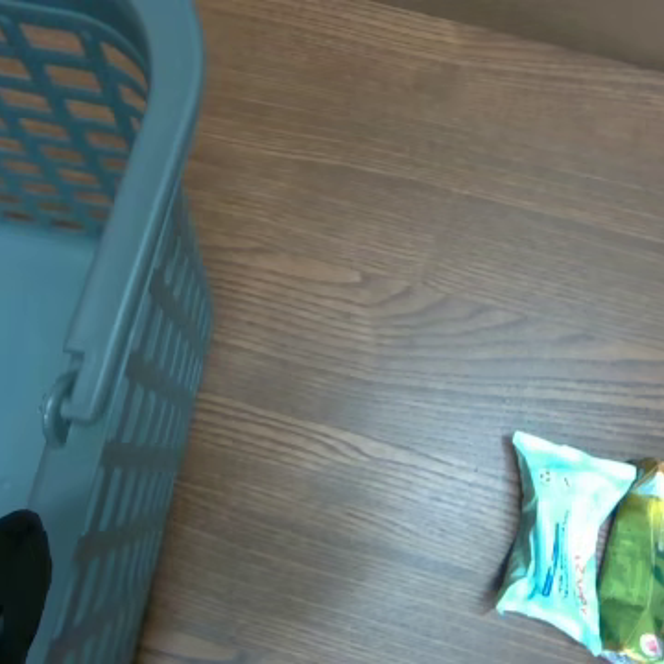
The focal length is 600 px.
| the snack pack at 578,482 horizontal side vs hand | right |
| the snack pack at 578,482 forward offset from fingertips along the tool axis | 26 centimetres |
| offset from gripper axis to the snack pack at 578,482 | right 16 centimetres; down 20 centimetres |
